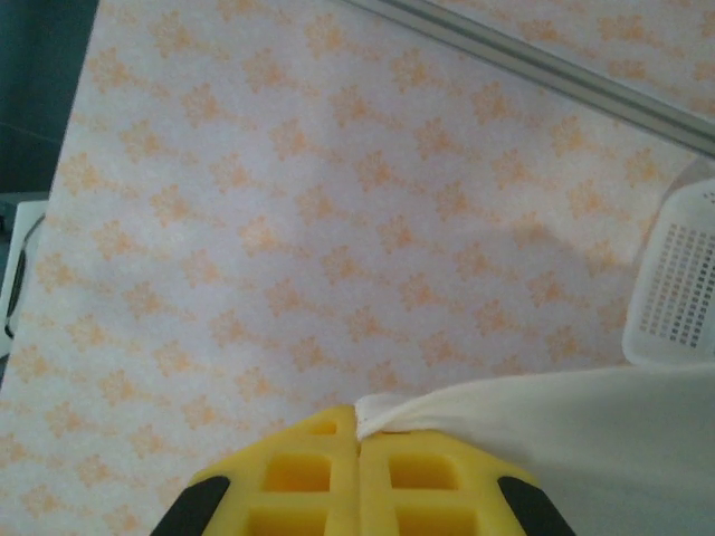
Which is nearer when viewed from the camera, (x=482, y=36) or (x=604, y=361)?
(x=482, y=36)

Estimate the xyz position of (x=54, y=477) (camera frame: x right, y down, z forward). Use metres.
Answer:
(-0.465, 0.322, 0.654)

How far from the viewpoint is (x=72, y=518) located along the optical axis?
667mm

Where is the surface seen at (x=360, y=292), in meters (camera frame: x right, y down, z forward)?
(-0.003, 0.040, 0.639)

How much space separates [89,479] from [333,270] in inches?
19.37

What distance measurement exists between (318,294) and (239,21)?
37.8 centimetres

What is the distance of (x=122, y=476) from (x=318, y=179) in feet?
1.777

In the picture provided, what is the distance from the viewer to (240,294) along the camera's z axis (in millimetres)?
626

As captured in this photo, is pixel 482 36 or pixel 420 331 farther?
pixel 420 331

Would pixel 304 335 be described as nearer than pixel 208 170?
No

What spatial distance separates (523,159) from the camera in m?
0.620

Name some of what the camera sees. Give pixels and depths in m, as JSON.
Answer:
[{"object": "t-shirt", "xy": [385, 412], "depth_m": 0.084}, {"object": "orange-flowered wallpaper wall", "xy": [279, 223], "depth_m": 0.613}]

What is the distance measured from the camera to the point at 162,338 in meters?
0.630

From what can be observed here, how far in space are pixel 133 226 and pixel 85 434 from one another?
32.7 cm

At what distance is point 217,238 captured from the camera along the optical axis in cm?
61.0

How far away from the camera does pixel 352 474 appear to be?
0.211ft

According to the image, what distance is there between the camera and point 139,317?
24.49 inches

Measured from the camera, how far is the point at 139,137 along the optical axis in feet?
1.900
